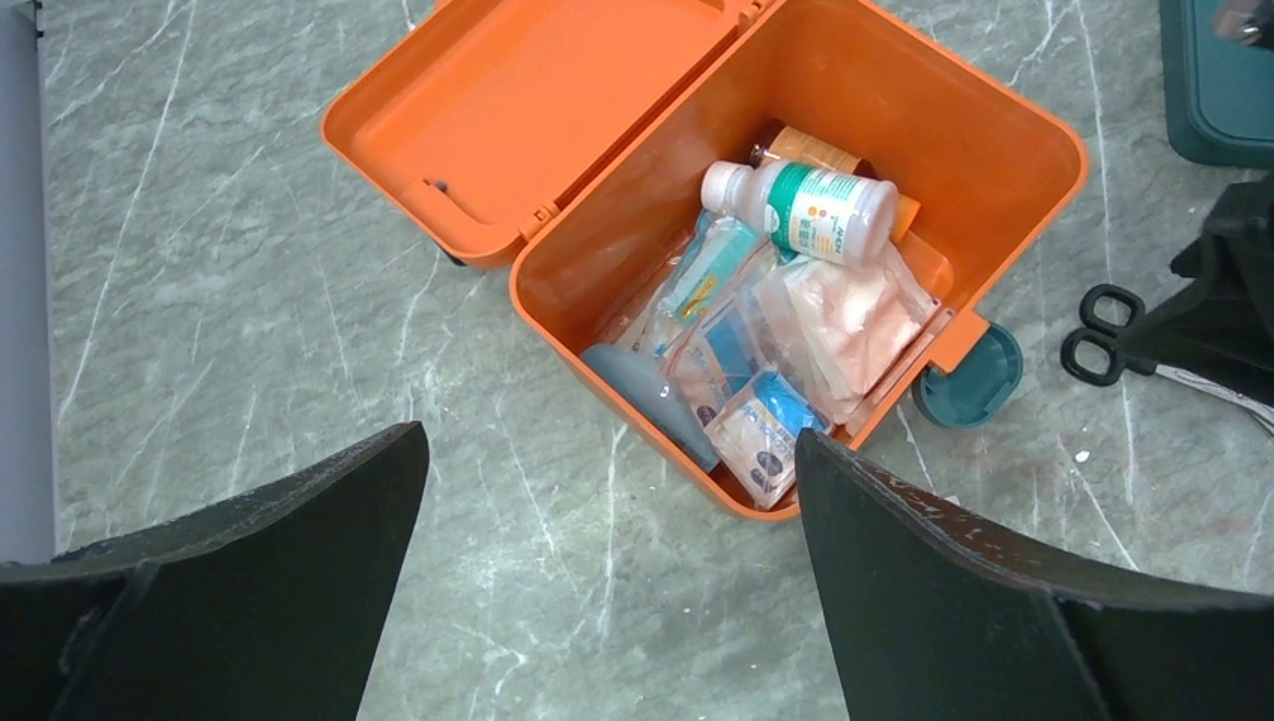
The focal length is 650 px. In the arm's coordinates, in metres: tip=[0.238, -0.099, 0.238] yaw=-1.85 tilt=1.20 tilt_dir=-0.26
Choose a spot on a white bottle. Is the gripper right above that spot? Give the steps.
White bottle: pixel (819, 211)
Where the gripper would land: (649, 518)
Error right in the image ~ 0.088 m
Error up in the image ~ 0.141 m
Image right, in the arm's axes = (cos(yaw), sin(yaw)) = (cos(-1.85), sin(-1.85)) = (-0.276, -0.961)
Image up, in the arm's axes = (-sin(yaw), cos(yaw)) = (0.961, -0.276)
Move = error right * image right + error up * image up = 0.088 * (-0.276, -0.961) + 0.141 * (0.961, -0.276) = (0.111, -0.123) m
Goal = tip + move = (0.238, -0.099) + (0.111, -0.123) = (0.349, -0.222) m
Distance to move = sqrt(0.111**2 + (-0.123)**2) = 0.166 m
Lined up (within 0.02 m)? 0.166 >= 0.02, so no
